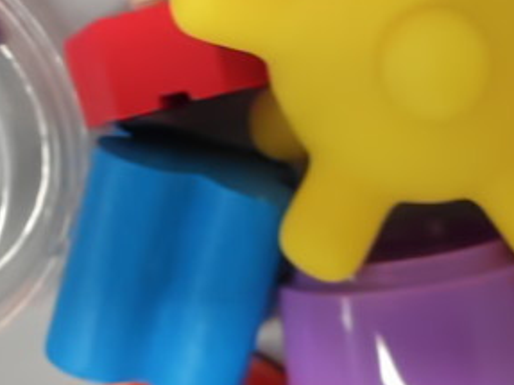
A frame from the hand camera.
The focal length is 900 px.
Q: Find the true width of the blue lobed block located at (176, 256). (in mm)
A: Somewhere near 35 mm.
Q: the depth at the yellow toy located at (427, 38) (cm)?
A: Roughly 11.8 cm from the viewpoint.
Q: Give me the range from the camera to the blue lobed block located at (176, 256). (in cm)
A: Estimated at 15.5 cm.
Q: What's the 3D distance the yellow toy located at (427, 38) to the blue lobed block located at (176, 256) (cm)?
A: Roughly 6.0 cm.
